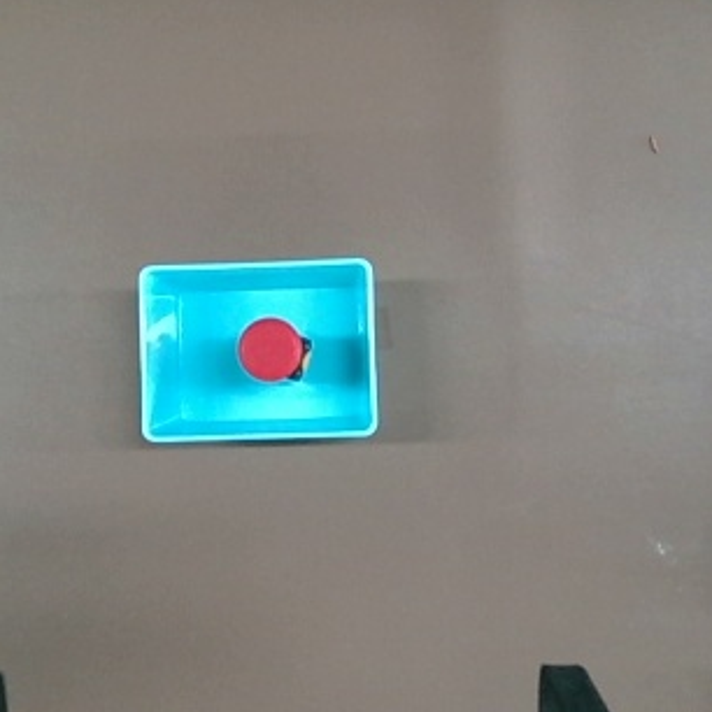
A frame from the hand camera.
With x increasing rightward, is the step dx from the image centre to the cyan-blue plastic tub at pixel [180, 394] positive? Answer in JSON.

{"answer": "no"}

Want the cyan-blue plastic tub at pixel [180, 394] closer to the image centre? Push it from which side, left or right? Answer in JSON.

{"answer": "left"}

